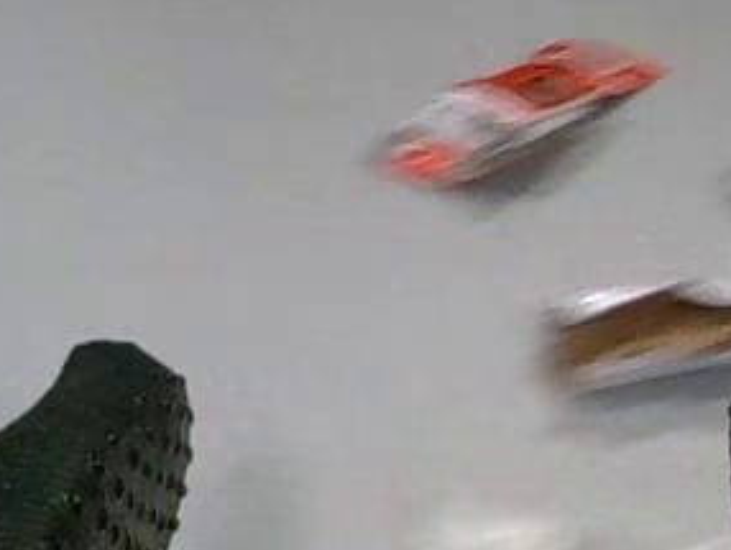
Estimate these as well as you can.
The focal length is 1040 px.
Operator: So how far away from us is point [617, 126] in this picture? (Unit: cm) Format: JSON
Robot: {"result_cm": 38.9}
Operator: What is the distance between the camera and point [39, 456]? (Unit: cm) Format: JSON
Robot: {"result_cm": 7.6}
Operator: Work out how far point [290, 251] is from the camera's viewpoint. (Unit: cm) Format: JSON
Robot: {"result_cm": 31.1}
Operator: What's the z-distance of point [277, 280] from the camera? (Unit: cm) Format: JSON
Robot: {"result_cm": 29.8}
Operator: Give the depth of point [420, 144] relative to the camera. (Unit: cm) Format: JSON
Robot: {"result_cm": 36.8}
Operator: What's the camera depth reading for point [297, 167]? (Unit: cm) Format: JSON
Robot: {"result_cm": 35.3}
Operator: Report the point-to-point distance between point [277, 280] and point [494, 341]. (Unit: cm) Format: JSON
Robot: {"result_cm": 6.5}
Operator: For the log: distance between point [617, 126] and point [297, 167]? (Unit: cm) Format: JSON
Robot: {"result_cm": 12.4}
